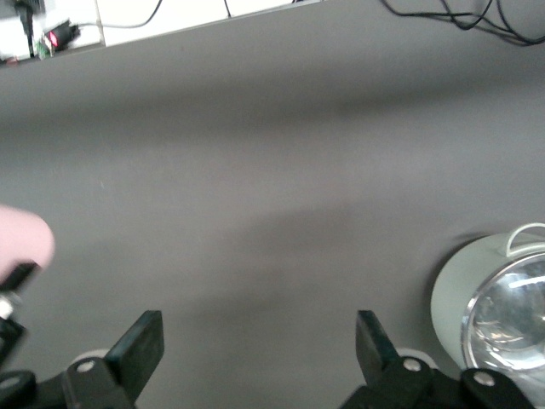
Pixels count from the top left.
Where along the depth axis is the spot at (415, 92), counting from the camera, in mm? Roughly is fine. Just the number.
543
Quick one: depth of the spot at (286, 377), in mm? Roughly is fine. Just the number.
608
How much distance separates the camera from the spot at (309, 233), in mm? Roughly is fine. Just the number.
581
